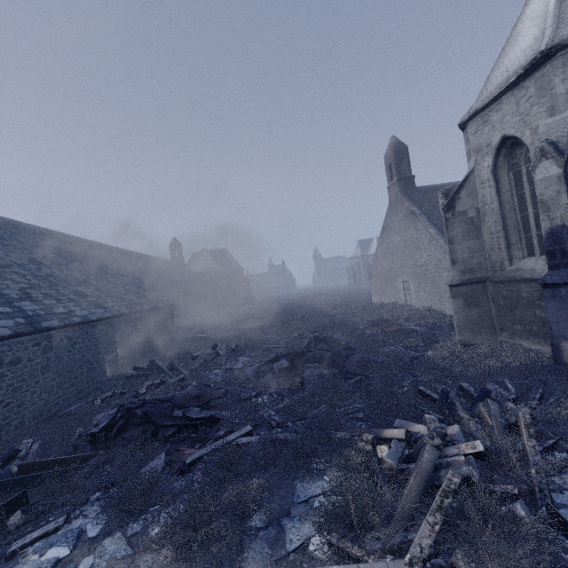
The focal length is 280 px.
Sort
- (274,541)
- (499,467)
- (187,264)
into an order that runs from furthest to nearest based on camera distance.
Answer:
(187,264)
(499,467)
(274,541)

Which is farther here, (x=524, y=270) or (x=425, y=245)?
(x=425, y=245)

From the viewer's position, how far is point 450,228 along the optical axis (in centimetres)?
964

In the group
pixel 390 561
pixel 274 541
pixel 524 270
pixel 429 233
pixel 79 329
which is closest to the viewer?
pixel 390 561

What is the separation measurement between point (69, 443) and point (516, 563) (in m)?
7.77

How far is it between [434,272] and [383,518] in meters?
16.8

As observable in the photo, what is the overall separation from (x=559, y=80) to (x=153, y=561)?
11643 mm

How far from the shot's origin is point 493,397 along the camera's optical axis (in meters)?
5.46

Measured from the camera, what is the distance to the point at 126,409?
6781 millimetres

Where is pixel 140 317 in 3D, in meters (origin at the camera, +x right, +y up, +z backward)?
(-8.34, -1.94, -16.53)

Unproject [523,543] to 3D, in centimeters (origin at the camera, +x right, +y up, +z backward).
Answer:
(234, -254, -277)

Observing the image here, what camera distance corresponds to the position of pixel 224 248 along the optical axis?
191 ft

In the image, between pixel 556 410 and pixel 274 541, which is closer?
pixel 274 541

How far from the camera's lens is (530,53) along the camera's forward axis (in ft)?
24.1

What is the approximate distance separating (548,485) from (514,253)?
7162 millimetres

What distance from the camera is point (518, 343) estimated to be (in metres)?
8.52

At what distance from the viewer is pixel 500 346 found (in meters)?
8.52

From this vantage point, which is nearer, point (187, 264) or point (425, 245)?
point (425, 245)

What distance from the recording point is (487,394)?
17.3 feet

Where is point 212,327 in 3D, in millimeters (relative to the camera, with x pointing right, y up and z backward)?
(-6214, -3744, -24703)

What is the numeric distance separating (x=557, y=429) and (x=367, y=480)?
3255 millimetres

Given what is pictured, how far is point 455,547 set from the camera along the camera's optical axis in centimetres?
282

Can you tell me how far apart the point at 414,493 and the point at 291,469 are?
6.56 feet
